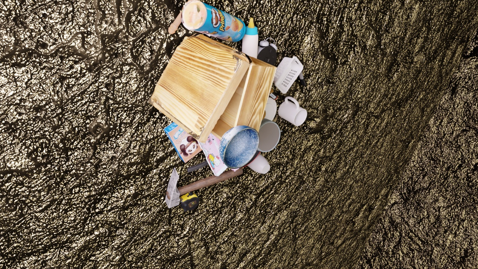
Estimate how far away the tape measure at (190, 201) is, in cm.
127.9
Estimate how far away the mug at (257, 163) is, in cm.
141.1
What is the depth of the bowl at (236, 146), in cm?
85.5
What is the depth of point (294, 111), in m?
1.34
